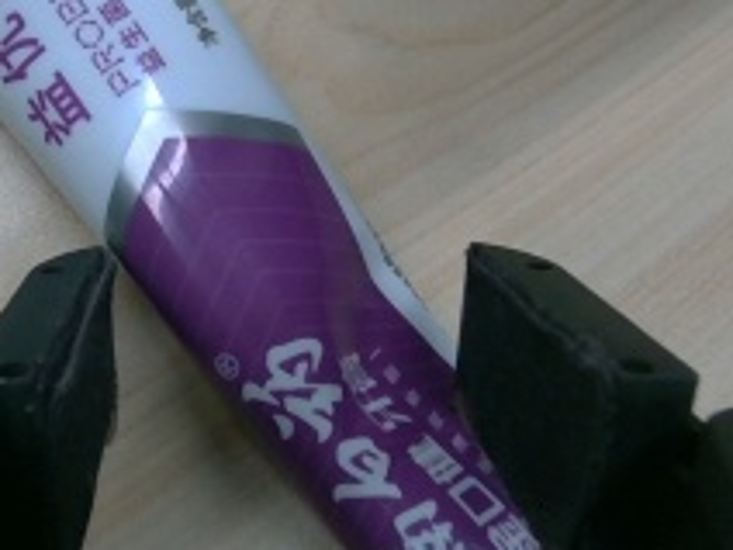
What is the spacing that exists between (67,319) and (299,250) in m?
0.040

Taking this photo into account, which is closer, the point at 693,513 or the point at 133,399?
the point at 693,513

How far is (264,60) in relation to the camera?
123mm

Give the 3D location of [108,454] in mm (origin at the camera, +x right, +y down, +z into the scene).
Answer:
(-39, 27, 109)

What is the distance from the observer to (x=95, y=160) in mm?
102

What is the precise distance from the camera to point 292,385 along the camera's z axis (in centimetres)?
10.4

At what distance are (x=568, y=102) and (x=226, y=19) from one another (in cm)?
6.6

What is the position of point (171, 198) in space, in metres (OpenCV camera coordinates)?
(-0.027, -0.011, 0.102)

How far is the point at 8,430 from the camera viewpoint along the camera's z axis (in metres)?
0.063

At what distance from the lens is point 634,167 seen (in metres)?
0.149

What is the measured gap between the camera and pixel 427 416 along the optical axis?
0.305 ft

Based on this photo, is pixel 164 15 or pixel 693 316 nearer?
pixel 164 15

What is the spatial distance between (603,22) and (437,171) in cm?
4.6

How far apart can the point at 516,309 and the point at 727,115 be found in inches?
3.75

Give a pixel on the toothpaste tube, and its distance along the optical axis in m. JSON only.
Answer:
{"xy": [257, 250], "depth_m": 0.104}

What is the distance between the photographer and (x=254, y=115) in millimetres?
108

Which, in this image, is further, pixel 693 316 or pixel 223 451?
pixel 693 316

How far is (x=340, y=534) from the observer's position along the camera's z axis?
0.108m
